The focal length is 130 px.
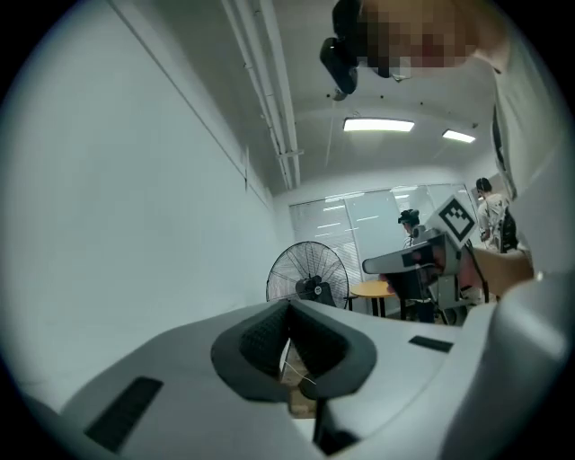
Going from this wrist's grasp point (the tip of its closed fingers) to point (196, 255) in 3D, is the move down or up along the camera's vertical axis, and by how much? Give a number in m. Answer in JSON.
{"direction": "down", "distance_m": 0.059}

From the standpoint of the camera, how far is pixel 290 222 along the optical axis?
2.54m

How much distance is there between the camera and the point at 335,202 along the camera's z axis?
2513mm

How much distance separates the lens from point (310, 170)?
2.73 m

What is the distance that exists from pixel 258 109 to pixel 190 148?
5.937 ft

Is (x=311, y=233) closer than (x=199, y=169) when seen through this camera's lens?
No

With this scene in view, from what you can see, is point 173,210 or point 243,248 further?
point 243,248

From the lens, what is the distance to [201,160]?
0.65m

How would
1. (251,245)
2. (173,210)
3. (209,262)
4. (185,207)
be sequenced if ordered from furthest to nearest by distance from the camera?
1. (251,245)
2. (209,262)
3. (185,207)
4. (173,210)

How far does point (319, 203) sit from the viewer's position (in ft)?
8.42

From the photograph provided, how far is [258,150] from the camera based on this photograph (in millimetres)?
2209

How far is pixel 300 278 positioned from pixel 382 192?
2557 millimetres

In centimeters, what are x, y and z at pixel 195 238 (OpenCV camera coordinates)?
(-41.7, 3.6, 55.2)

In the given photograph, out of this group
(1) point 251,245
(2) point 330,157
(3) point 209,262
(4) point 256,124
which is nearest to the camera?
(3) point 209,262

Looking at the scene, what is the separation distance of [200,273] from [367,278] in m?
2.48

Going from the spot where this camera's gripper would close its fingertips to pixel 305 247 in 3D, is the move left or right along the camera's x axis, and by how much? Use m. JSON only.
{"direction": "right", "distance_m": 0.145}

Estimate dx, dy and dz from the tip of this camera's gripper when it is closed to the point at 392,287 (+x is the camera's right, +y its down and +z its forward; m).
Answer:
(0.169, 0.043, 0.074)

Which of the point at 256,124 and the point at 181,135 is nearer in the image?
the point at 181,135

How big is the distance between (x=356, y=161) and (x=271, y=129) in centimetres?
214.7

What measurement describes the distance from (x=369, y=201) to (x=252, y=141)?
239.0 cm

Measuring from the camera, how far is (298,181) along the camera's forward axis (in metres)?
2.51

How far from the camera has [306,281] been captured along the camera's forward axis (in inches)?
40.37

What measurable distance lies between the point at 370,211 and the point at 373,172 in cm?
91.1

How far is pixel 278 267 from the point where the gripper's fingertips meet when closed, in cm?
92.5

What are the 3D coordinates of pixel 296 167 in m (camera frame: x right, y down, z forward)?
(0.152, -1.029, 2.085)

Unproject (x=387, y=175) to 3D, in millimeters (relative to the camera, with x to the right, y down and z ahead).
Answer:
(2192, -1197, 2428)

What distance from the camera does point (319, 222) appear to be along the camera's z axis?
248.9cm
